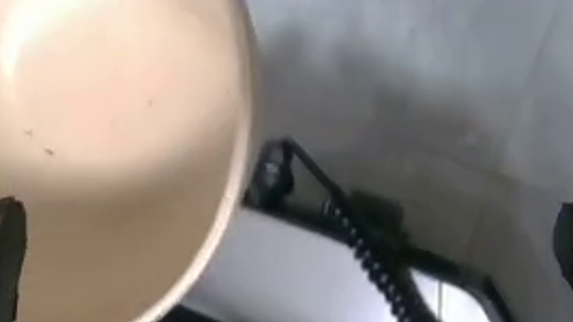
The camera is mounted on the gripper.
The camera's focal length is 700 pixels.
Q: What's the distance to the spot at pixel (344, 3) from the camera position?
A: about 29.4 in
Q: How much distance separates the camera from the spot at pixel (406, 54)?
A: about 28.8 in
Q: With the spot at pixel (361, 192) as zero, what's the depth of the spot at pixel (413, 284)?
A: about -10.1 in
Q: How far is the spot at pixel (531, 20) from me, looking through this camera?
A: about 27.3 in
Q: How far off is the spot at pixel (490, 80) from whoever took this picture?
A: about 27.9 in
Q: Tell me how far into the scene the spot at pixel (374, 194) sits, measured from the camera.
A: about 29.7 in
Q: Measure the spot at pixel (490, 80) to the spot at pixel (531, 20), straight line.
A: about 2.5 in
